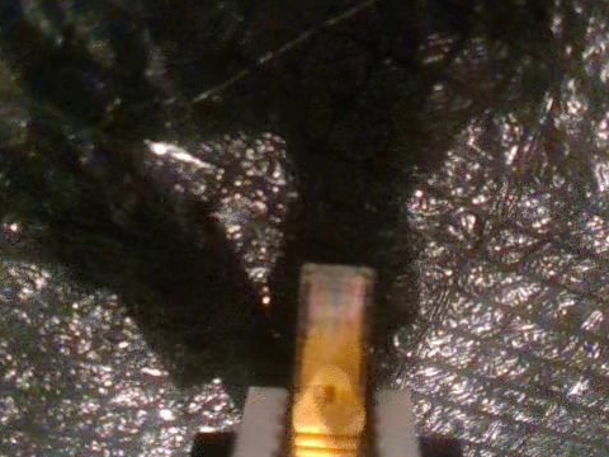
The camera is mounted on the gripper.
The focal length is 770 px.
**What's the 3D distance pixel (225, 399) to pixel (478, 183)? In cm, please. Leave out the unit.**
6.1

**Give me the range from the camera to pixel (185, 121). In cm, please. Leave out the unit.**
10.6

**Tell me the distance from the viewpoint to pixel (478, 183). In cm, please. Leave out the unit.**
12.1

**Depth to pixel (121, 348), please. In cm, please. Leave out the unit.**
13.0

